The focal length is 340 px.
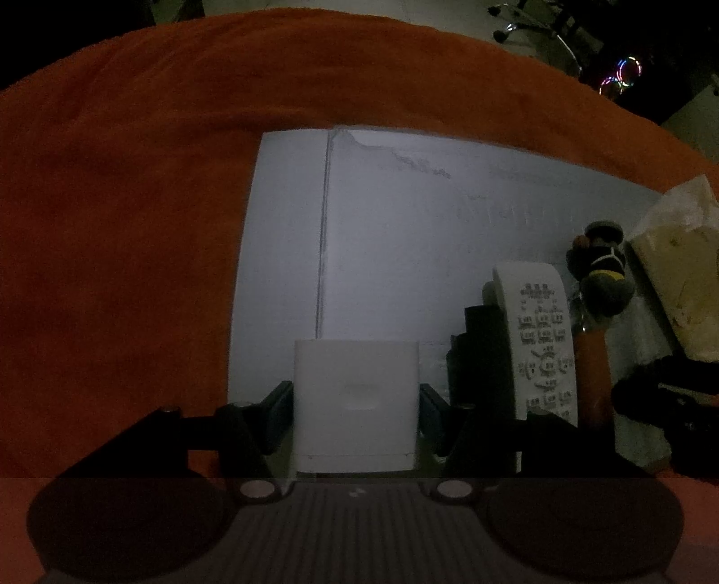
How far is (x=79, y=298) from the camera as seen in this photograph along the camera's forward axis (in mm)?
162

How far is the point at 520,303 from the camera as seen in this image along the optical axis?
16.0 centimetres

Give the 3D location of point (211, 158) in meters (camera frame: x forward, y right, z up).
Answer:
(0.192, -0.095, 0.102)

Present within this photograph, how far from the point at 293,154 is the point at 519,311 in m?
0.164

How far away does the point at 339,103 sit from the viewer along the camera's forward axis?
0.210 meters

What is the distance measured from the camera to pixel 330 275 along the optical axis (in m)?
0.176

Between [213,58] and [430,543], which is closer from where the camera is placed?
[430,543]

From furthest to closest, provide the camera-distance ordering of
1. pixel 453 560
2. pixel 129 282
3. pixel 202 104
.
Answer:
pixel 202 104 > pixel 129 282 > pixel 453 560

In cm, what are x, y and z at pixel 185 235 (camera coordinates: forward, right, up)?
(17.8, -10.0, 4.6)

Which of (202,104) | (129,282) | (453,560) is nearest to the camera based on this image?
(453,560)

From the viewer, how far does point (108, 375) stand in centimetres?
15.5

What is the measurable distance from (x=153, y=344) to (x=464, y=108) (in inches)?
10.79

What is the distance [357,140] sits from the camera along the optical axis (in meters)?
0.200

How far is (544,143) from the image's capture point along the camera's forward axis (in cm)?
22.3

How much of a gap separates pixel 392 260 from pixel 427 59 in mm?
207

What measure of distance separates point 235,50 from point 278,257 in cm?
21.1

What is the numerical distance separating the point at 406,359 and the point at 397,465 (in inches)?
1.81

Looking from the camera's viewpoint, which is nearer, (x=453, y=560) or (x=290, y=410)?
(x=453, y=560)

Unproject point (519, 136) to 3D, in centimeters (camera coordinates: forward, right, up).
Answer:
(22.1, 13.4, 14.2)

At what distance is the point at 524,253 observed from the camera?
189mm

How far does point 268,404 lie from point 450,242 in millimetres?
134

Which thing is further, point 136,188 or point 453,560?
point 136,188

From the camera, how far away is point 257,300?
17.2 cm
